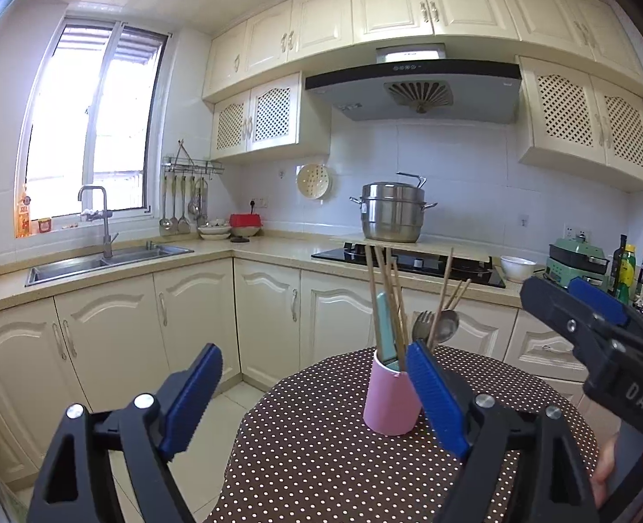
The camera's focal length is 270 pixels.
Measured from the camera, point (323,226) is 171 cm away.
Between point (260,49) and point (407,451), the more distant from the lens is point (260,49).
A string stretched from point (482,147) to point (407,451) would measure 138 cm.
Looking through the camera, point (482,147) is about 112 cm away.
Point (282,272) appears at a camera distance of 119 cm.
